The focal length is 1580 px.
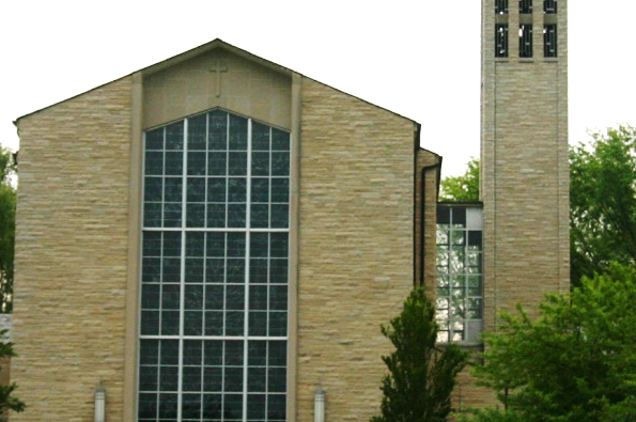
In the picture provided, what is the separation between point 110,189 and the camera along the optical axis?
48.2 metres

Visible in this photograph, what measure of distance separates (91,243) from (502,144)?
13534 millimetres

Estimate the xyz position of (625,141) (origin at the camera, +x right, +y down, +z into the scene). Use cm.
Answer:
(1447, -327, 7444)

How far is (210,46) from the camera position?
48.5 m

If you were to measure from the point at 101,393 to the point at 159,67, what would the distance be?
10061 mm

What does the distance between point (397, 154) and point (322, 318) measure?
18.1ft

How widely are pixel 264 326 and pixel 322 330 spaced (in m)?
1.77

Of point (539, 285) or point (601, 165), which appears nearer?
point (539, 285)

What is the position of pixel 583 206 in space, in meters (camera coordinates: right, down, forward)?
(12.49, -0.21, 74.73)

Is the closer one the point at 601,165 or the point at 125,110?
the point at 125,110

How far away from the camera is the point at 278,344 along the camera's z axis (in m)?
47.6

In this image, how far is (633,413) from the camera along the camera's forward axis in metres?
34.2

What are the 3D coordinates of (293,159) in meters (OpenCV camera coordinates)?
(-0.75, -1.56, 48.16)

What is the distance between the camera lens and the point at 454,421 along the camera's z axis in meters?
46.9

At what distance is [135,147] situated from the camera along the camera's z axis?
159 ft

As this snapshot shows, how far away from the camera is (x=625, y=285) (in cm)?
4065

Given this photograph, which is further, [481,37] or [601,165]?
[601,165]

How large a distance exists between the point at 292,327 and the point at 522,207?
8767mm

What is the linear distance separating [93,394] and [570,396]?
15.5 metres

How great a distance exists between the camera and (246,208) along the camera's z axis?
48360mm

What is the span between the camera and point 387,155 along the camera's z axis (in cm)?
4821
